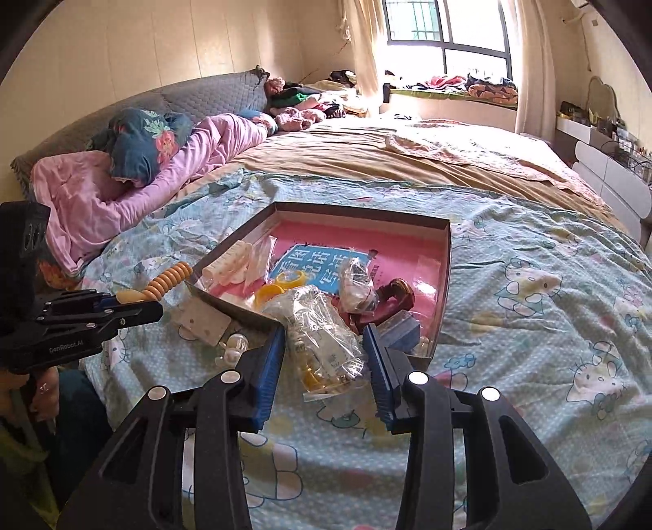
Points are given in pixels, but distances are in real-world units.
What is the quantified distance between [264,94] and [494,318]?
2.392 metres

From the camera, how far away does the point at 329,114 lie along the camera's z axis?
1833 mm

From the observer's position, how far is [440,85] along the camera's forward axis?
203.3 cm

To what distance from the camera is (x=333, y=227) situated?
40.8 centimetres

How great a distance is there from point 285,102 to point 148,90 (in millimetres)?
1177

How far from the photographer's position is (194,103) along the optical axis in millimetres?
1324

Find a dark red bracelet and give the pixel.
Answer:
(393, 300)

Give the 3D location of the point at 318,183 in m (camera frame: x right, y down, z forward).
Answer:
(-0.011, -0.210, 0.597)

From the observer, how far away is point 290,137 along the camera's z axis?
1262mm

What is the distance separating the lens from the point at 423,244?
340mm

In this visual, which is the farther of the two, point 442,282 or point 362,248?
point 362,248

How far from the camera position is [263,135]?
1.262m

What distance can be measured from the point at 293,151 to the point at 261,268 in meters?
0.791

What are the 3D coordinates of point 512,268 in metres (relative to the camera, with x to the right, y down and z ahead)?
(0.253, 0.001, 0.265)

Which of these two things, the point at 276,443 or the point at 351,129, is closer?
the point at 276,443

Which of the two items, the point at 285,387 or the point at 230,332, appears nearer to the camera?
the point at 285,387

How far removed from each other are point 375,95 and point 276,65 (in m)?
1.125

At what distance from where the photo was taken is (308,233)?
0.404 meters
